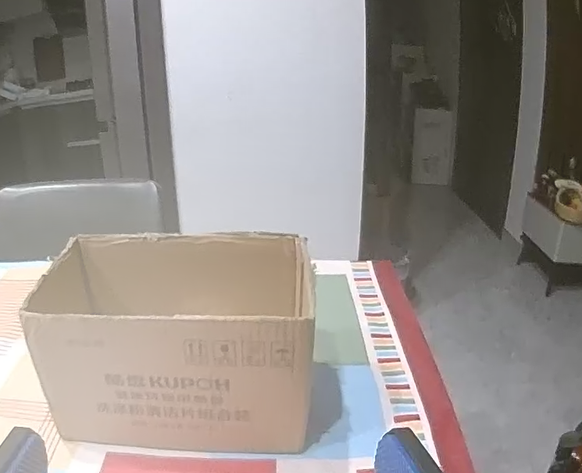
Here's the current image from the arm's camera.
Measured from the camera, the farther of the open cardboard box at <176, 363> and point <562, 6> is point <562, 6>.
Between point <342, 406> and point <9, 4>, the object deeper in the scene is point <9, 4>.
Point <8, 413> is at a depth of 42 cm.
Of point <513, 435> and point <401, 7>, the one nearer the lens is point <513, 435>.
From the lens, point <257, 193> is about 155 cm away.
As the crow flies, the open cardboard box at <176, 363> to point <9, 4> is 391 cm.
